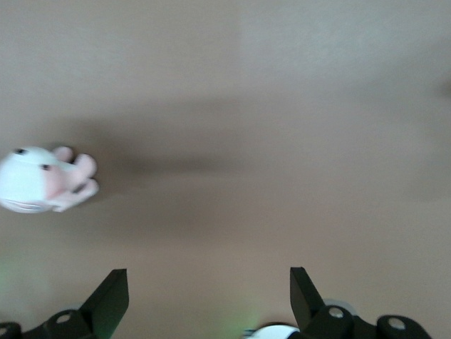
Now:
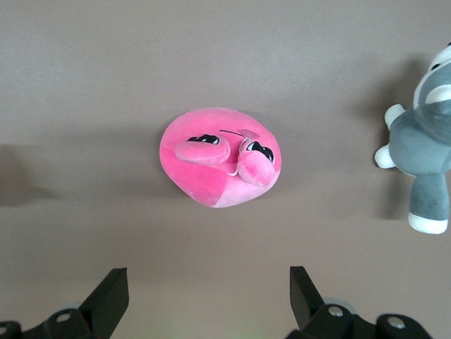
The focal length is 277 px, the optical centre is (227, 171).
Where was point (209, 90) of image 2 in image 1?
[292, 78]
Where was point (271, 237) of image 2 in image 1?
[351, 218]
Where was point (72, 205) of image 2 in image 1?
[163, 192]
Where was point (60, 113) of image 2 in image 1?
[151, 110]
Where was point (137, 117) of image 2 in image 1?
[222, 109]
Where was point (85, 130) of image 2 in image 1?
[174, 124]
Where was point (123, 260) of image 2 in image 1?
[209, 240]
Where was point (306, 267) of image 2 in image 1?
[387, 248]
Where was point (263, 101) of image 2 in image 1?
[347, 85]
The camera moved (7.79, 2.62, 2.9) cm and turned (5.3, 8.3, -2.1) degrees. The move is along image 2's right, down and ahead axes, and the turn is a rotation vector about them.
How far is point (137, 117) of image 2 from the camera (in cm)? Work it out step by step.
Match in image 1: (222, 109)
Lens distortion: small
Corrected for the turn = (222, 109) rotated by (-5.3, -8.3, 2.1) degrees = (184, 134)
Shift in x = 184 − 137 = 47 px
Pixels from centre = 184 − 227 = -43 px
Depth = (focal length × move right − pixels from centre × move ahead) / shift = (277 × 7.79 − (-43) × 2.9) / 47 = (2157.83 − (-124.7)) / 47 = 2282.53 / 47 = 48.6 cm
